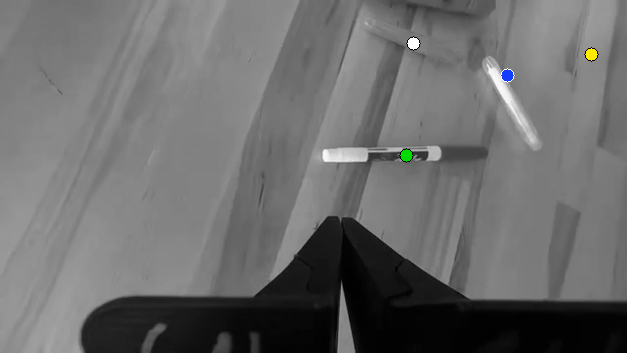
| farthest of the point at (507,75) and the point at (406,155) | The point at (507,75). |
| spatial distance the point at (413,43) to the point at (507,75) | 10.2 cm. |
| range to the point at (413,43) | 24.2 cm. |
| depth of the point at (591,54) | 31.5 cm. |
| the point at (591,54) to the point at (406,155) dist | 25.4 cm. |
